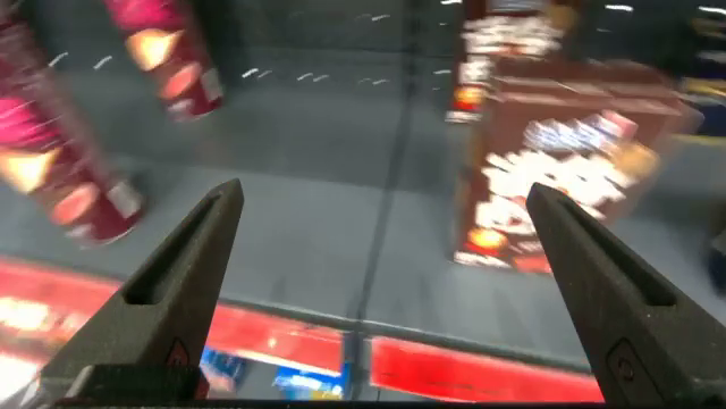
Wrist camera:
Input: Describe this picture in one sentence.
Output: A gripper's two dark jaws reach toward a grey store shelf with dark red tubes on the left, brown boxes on the right and a red strip along the front edge.
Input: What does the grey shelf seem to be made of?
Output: Painted metal
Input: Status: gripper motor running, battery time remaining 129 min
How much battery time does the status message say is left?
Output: 129 min
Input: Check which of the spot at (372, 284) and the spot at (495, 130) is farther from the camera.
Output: the spot at (372, 284)
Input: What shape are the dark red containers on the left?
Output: They are tall cylinders.
